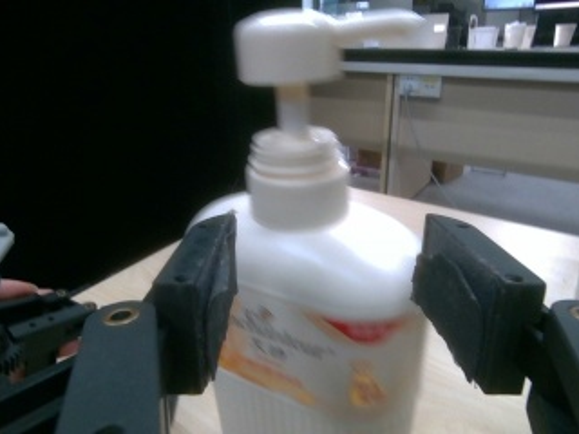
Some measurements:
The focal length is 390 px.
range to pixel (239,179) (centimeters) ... 162.2
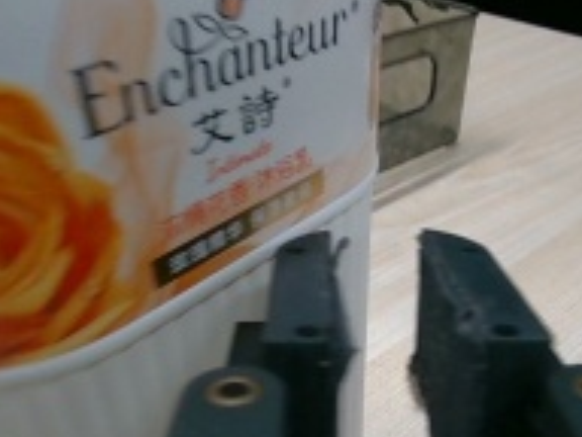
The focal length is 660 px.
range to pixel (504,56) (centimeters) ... 55.5
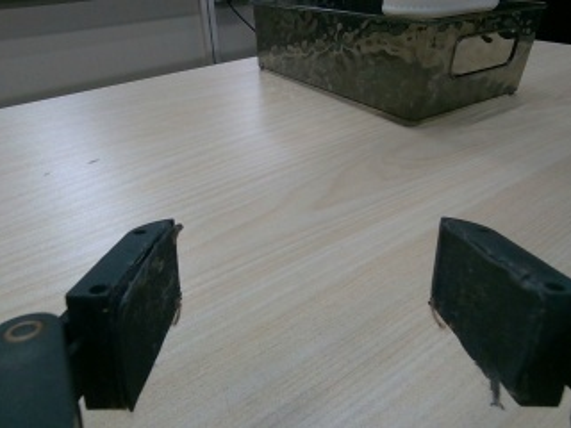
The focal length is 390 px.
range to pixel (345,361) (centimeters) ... 15.0
